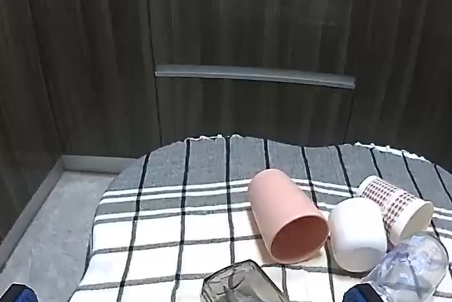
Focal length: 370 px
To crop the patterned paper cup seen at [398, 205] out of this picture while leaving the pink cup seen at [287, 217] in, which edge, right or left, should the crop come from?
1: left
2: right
2
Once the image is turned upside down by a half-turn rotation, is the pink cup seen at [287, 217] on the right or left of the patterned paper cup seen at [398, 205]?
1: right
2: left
1
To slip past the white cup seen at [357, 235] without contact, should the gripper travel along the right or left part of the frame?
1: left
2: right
1
